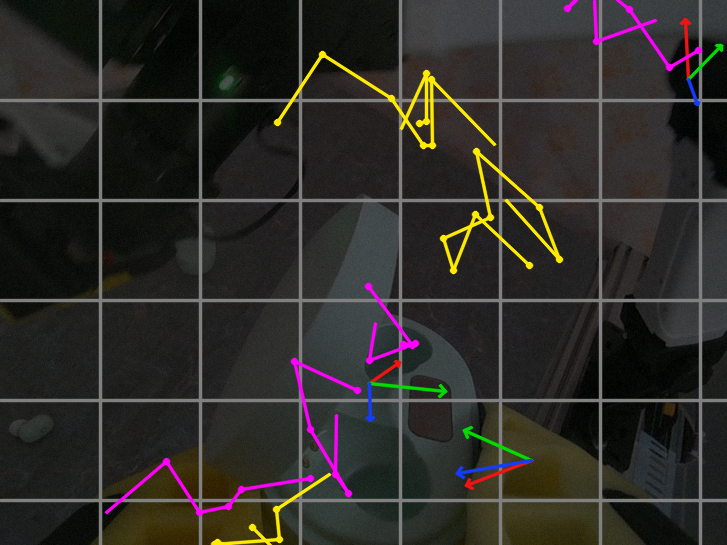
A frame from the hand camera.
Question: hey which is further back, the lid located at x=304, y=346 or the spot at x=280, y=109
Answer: the spot at x=280, y=109

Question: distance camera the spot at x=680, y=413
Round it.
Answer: 20 inches

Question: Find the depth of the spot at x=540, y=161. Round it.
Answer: 29 inches

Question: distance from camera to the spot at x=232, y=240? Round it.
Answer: 20 inches

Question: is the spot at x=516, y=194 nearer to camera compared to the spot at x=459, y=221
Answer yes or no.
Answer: no

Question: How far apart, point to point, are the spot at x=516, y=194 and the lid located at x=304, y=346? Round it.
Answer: 32 inches

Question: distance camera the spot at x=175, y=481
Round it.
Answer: 3 inches

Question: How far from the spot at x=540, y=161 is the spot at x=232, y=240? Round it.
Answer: 21 inches

